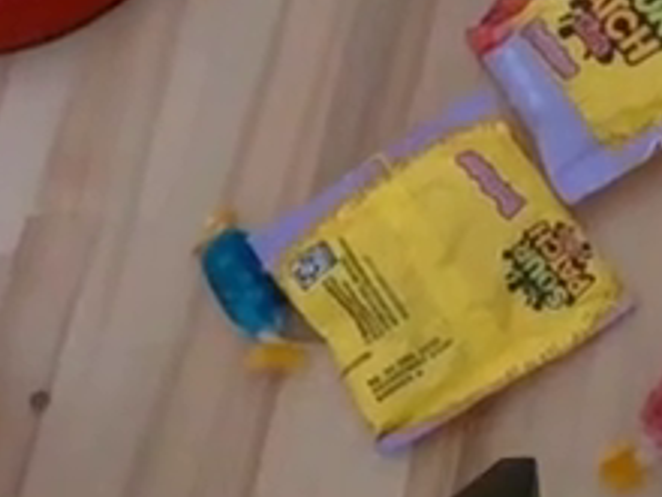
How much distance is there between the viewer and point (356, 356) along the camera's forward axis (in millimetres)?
264

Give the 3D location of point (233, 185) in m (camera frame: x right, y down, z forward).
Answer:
(-0.027, -0.018, 0.312)

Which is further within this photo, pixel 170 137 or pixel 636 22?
pixel 170 137

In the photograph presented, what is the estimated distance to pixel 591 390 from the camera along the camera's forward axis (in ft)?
0.809

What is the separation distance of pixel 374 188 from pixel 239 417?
0.074 meters

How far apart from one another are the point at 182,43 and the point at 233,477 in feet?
0.466

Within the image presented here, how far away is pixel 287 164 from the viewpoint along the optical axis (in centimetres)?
30.7

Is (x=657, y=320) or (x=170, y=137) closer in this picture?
(x=657, y=320)

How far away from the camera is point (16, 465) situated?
1.001 feet

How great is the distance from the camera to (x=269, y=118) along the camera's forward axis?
0.315m

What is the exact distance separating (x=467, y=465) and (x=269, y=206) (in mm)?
100

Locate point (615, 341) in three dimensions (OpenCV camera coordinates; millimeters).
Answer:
(74, 24, 249)

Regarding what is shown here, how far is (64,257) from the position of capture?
325 mm

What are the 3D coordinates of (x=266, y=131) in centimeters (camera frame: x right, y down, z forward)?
(-1.8, -3.5, 31.4)

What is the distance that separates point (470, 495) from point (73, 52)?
0.290 meters

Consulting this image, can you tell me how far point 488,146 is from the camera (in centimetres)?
26.9

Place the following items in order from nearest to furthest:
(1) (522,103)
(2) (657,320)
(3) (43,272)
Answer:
(2) (657,320) → (1) (522,103) → (3) (43,272)

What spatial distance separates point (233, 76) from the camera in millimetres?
326

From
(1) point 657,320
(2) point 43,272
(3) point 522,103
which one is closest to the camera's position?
(1) point 657,320

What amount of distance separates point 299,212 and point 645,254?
0.320 feet

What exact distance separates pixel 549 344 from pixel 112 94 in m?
0.169

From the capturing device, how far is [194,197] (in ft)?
1.034
